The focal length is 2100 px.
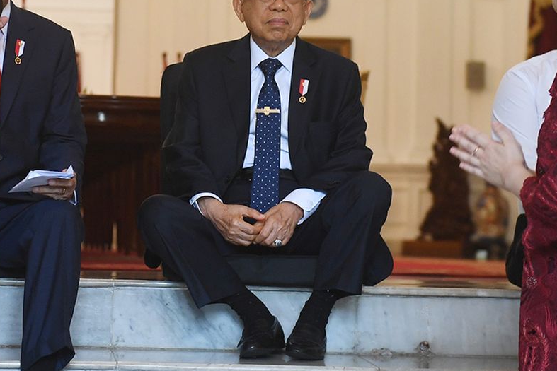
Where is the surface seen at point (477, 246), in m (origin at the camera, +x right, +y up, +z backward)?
(1.59, -0.49, -16.81)

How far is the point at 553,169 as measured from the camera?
338cm

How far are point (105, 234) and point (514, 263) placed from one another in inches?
207

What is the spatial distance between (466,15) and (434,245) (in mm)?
2465

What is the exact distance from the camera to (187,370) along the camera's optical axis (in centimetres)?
554

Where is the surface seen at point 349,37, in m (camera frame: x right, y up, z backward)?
(0.61, 1.27, -17.97)

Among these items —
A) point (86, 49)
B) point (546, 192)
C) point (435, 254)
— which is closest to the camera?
point (546, 192)

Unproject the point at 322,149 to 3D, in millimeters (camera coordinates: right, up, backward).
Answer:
(137, 113, -6550)

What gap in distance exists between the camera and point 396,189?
1793 centimetres

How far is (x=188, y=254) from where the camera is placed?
598 cm

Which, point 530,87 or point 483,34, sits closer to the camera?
point 530,87

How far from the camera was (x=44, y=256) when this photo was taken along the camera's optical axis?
5.31 metres

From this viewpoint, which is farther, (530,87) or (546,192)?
(530,87)

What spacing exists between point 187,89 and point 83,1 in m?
18.9

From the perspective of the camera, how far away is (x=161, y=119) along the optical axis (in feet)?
23.7

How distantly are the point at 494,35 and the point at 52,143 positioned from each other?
1248 centimetres

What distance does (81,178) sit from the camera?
237 inches

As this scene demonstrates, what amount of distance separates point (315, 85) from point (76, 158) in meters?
0.98

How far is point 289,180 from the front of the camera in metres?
6.54

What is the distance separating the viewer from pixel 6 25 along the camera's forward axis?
6.17m

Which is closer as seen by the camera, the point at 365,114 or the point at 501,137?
the point at 501,137

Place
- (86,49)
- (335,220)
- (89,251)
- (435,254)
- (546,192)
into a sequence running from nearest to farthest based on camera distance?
(546,192) < (335,220) < (89,251) < (435,254) < (86,49)

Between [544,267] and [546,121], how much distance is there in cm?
29
